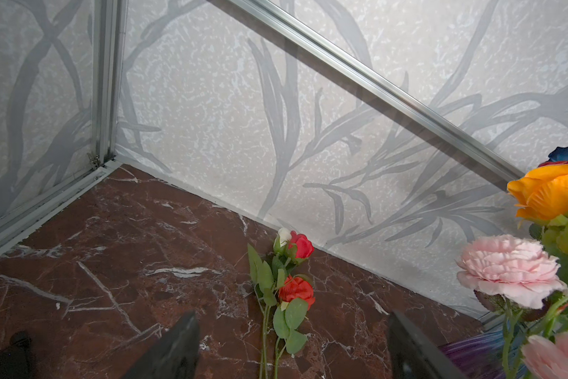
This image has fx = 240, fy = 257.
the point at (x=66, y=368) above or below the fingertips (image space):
below
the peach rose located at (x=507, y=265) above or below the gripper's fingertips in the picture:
above
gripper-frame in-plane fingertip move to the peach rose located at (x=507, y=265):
right 18.2 cm, down 5.3 cm
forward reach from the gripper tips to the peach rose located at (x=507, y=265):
8.6 cm
